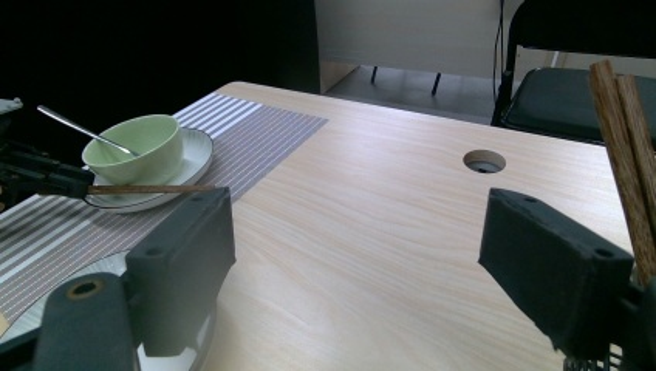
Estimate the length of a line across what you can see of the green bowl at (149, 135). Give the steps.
True size ≈ 12.4 cm
Edges: (84, 149), (181, 149)
Apparent size = 181 - 84 = 97 px
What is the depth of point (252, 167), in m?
0.475
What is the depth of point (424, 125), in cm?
50.0
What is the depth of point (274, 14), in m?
1.482
